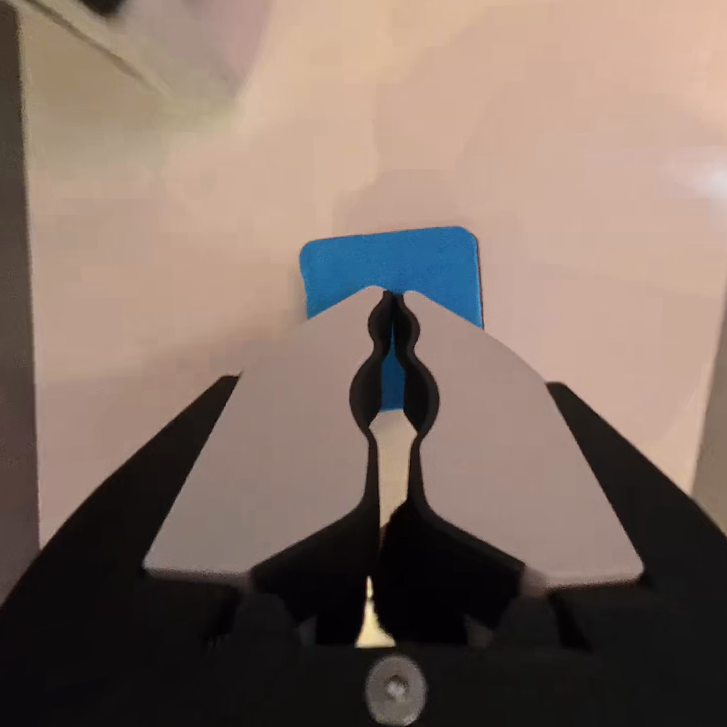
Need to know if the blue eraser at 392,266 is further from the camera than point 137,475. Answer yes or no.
Yes.
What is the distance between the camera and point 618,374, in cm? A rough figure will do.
Its depth is about 15 centimeters.
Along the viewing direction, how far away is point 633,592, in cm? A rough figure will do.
Roughly 6 centimeters from the viewpoint.
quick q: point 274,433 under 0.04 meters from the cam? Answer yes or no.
No.
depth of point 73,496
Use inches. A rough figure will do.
8 inches from the camera.
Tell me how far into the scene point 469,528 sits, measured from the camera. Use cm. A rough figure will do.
Maybe 7 centimeters.
